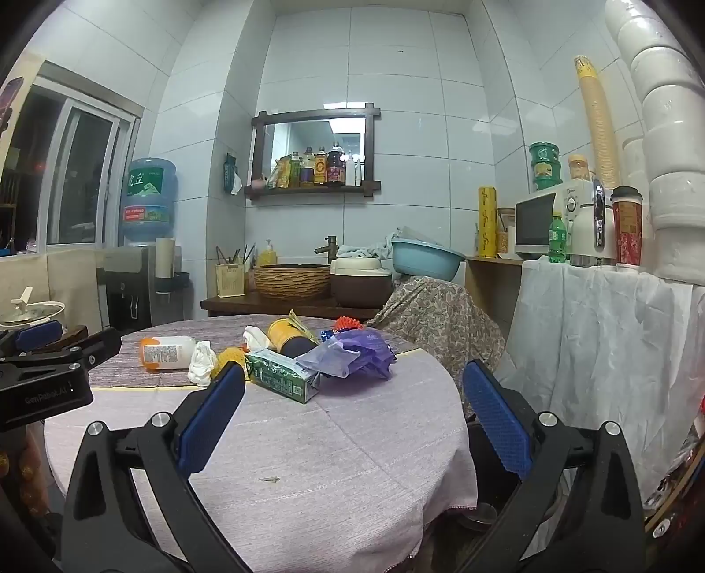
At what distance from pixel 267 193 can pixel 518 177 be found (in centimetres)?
135.5

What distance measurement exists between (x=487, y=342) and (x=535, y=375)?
1.340 feet

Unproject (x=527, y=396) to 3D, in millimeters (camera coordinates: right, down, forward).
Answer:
(522, 332, 639)

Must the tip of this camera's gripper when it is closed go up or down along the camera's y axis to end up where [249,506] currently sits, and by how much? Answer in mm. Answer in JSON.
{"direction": "down", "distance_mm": 167}

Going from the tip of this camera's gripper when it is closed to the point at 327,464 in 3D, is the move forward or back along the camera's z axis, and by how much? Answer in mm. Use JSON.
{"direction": "forward", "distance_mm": 119}

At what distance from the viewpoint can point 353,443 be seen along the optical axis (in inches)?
11.29

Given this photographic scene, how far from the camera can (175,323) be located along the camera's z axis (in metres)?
0.69

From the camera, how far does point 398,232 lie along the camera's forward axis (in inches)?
46.85

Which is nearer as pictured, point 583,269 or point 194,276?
point 583,269

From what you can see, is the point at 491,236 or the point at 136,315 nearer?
the point at 136,315

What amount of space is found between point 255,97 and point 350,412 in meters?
1.85

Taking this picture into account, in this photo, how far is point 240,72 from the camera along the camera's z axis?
3.681ft

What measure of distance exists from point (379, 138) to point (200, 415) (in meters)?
1.62

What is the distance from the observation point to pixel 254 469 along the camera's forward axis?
0.742 ft

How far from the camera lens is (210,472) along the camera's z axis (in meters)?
0.21

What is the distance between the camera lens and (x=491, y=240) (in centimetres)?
122.1

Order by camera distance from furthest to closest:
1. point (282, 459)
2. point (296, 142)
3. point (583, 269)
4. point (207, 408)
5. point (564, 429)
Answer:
point (296, 142), point (583, 269), point (282, 459), point (207, 408), point (564, 429)

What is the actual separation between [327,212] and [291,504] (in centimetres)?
143.5

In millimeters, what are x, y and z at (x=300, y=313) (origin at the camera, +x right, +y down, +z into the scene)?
(-210, 112, 1062)

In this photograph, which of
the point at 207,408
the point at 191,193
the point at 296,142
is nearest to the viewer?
the point at 207,408

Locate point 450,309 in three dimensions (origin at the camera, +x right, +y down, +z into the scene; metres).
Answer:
(0.380, 0.095, 1.015)

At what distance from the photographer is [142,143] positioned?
1030 mm

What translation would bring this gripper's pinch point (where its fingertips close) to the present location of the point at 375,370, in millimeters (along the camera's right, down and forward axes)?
(36, 103, 304)

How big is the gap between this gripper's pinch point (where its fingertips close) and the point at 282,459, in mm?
213

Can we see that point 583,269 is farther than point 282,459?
Yes

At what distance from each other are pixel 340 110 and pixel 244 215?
0.85 m

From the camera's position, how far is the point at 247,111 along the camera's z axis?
131.7 centimetres
